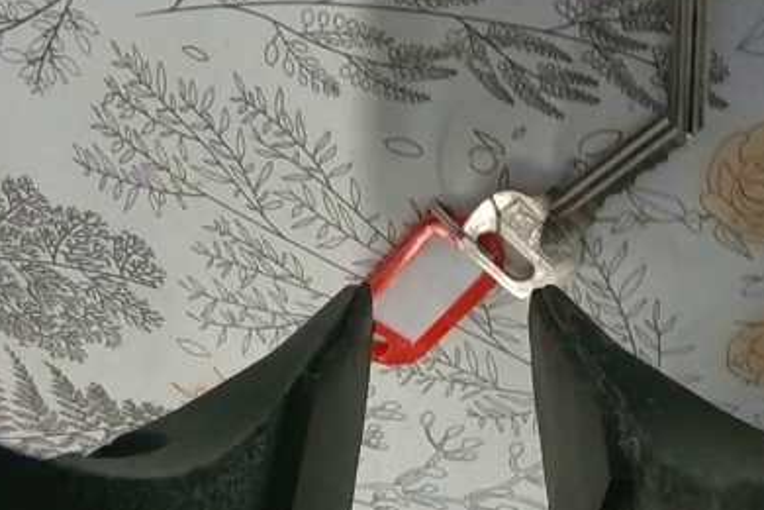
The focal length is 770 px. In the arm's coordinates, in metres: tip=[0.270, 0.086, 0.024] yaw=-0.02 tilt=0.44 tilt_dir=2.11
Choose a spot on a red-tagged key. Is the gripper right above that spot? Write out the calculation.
Red-tagged key: pixel (424, 287)
Spot straight below the gripper: (471, 254)
Gap right in the image ≈ -0.011 m
Gap up in the image ≈ -0.011 m
Image right, in the arm's axes = (cos(yaw), sin(yaw)) = (cos(-0.02), sin(-0.02)) = (1.000, -0.020)
Image up, in the arm's axes = (-sin(yaw), cos(yaw)) = (0.020, 1.000)
Move = gap right * image right + gap up * image up = -0.011 * (1.000, -0.020) + (-0.011) * (0.020, 1.000) = (-0.011, -0.011) m
Goal = tip + move = (0.270, 0.086) + (-0.011, -0.011) = (0.259, 0.075) m
Length of the move = sqrt((-0.011)^2 + (-0.011)^2) = 0.016 m
Lined up (within 0.02 m)? 0.016 < 0.02, so yes
